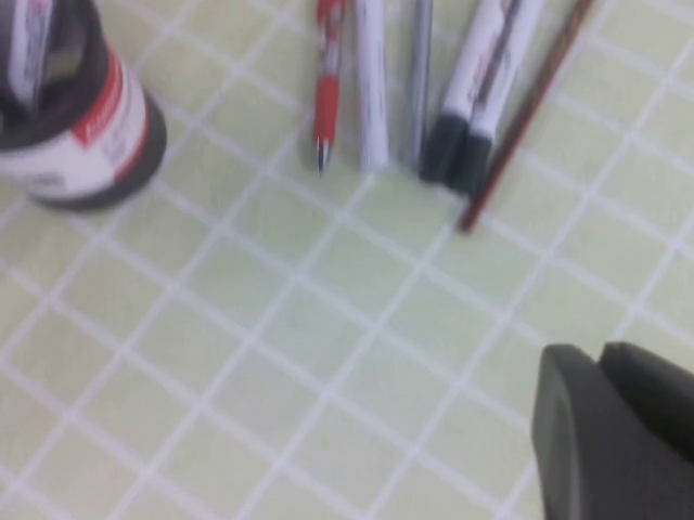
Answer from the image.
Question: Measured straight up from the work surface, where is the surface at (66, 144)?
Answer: It's 73 mm up.

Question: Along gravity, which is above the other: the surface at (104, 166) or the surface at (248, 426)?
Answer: The surface at (104, 166) is higher.

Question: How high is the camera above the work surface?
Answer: The camera is at 322 mm.

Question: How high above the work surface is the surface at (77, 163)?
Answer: It's 59 mm up.

